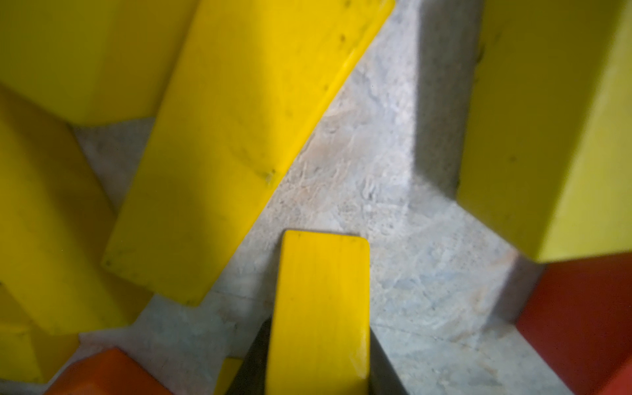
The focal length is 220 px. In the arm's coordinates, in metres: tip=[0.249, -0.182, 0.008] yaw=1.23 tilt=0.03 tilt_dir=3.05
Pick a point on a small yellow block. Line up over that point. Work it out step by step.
Small yellow block: at (319, 336)
Going straight down, the gripper lands at: (312, 323)
Offset right in the image ≈ 0.002 m
Offset up in the image ≈ 0.023 m, ignoring height (the point only appears below the landing spot because of the viewpoint)
Image right, in the arm's axes = (cos(yaw), sin(yaw)) = (cos(1.23), sin(1.23)) = (0.334, 0.942)
Image up, in the arm's axes = (-sin(yaw), cos(yaw)) = (-0.942, 0.334)
Move = offset right × image right + offset up × image up = 0.002 × (0.334, 0.942) + 0.023 × (-0.942, 0.334) = (-0.021, 0.010) m
New position = tip + move = (0.249, -0.182) + (-0.021, 0.010) = (0.228, -0.172) m
Length of the move = √((-0.021)² + 0.010²) = 0.023 m
Lined up already (within 0.02 m)? 0.023 ≥ 0.02, so no
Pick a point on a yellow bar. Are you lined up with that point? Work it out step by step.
Yellow bar: at (271, 55)
Going straight down, the gripper lands at: (312, 323)
Offset right in the image ≈ -0.008 m
Offset up in the image ≈ 0.092 m
Image right, in the arm's axes = (cos(yaw), sin(yaw)) = (cos(1.23), sin(1.23)) = (0.334, 0.942)
Image up, in the arm's axes = (-sin(yaw), cos(yaw)) = (-0.942, 0.334)
Move = offset right × image right + offset up × image up = -0.008 × (0.334, 0.942) + 0.092 × (-0.942, 0.334) = (-0.089, 0.023) m
New position = tip + move = (0.249, -0.182) + (-0.089, 0.023) = (0.160, -0.159) m
Length of the move = √((-0.089)² + 0.023²) = 0.092 m
Lined up (within 0.02 m)? 0.092 ≥ 0.02, so no
